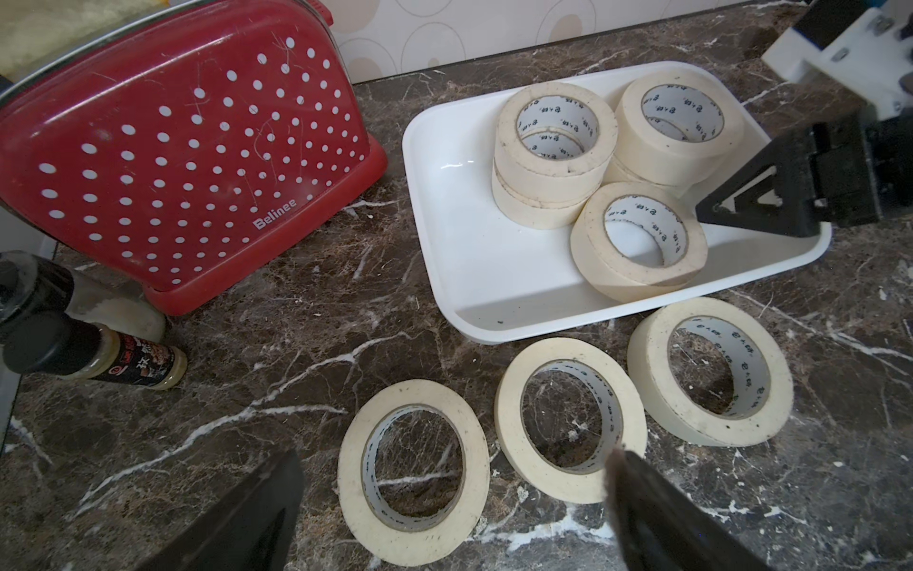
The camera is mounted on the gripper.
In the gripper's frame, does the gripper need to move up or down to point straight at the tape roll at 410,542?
Down.

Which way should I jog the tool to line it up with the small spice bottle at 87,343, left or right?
Left.

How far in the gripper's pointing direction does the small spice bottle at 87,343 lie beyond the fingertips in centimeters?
12.6 cm.

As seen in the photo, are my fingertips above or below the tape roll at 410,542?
Above.

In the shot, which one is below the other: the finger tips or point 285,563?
Point 285,563.

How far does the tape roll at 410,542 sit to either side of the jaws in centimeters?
Left 3.0 cm.

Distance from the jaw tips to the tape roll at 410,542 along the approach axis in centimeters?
6.1 cm.

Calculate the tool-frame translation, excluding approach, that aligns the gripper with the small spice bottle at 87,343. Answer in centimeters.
Left 26.5 cm / down 5.2 cm.

